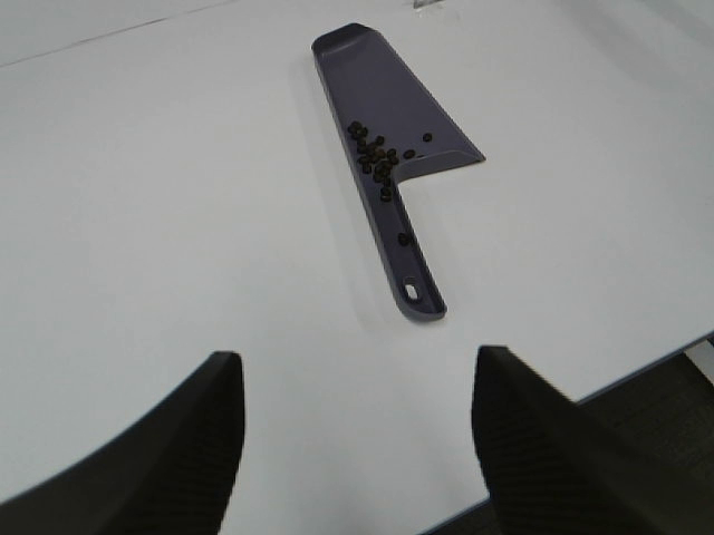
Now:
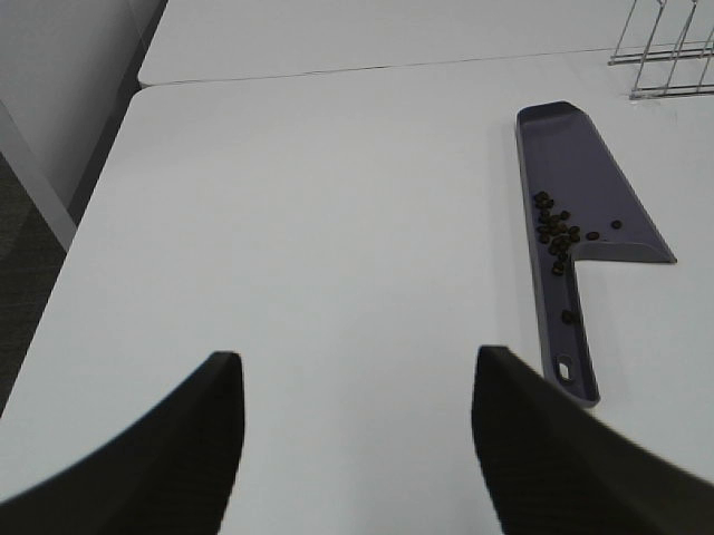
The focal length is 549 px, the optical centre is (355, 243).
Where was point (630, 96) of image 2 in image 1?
[414, 4]
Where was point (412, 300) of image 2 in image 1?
[253, 267]
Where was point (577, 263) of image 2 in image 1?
[400, 185]
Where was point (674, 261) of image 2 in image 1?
[483, 159]
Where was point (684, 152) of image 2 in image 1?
[471, 51]
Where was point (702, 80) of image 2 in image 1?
out of view
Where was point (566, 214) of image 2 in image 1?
[381, 139]
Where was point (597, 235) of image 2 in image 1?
[413, 153]
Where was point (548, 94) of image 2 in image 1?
[335, 19]
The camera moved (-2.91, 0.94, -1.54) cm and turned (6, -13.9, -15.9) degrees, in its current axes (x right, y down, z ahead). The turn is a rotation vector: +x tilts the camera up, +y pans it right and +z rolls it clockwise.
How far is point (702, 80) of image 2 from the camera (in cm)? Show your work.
In image 1: out of view, so can't triangulate
Estimated depth ~ 60.9 cm
